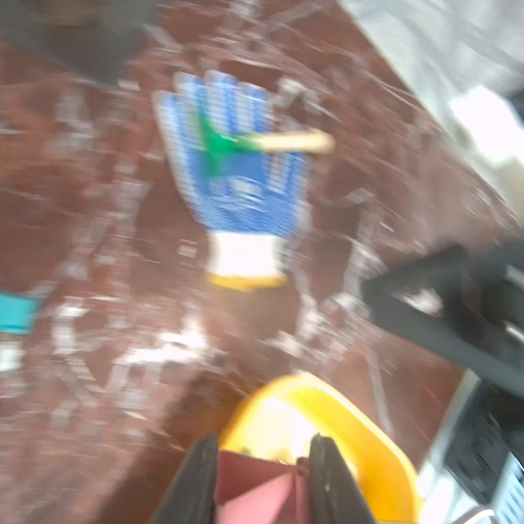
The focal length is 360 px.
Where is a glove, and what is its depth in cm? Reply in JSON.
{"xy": [245, 203], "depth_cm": 36.5}
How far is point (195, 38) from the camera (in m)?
0.41
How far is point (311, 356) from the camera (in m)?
0.35
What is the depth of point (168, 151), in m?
0.36
